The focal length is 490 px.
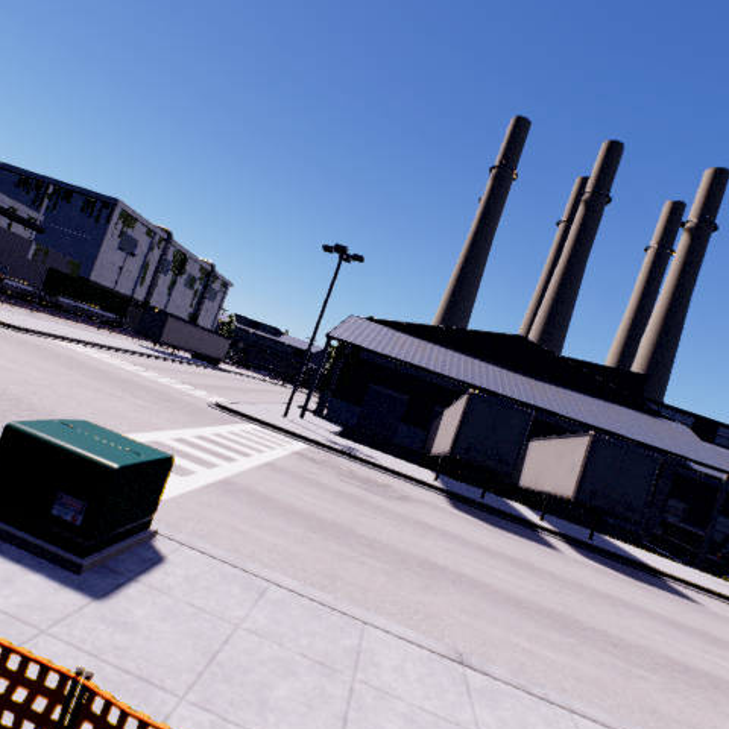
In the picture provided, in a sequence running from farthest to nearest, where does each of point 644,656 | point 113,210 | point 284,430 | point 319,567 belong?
point 113,210
point 284,430
point 644,656
point 319,567

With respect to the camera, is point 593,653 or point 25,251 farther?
point 25,251

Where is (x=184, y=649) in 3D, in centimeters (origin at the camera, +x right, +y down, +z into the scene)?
(-159, 251, 414)

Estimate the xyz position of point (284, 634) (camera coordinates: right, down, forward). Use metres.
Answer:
(-0.84, 2.84, 5.00)

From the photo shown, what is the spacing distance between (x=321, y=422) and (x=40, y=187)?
2259 inches

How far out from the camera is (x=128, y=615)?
169 inches

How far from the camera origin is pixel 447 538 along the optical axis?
43.6 feet

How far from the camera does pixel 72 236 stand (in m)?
61.7

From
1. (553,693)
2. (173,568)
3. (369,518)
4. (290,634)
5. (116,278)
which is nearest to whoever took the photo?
(290,634)

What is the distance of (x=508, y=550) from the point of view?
14.6 metres

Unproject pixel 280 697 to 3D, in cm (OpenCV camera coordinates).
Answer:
(-72, 281, 400)

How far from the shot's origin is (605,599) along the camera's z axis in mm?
12984

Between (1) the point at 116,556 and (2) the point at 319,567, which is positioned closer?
(1) the point at 116,556

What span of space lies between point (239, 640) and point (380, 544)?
20.2ft

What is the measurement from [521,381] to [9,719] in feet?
106

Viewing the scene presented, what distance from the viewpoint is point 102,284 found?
209ft

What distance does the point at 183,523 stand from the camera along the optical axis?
24.9 feet

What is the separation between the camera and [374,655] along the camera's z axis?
5251mm

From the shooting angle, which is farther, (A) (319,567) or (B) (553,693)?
(A) (319,567)

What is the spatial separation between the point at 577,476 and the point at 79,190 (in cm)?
6673

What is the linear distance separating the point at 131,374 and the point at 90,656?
22326 millimetres

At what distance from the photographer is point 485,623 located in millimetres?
8135

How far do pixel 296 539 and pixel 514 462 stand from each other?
1263cm
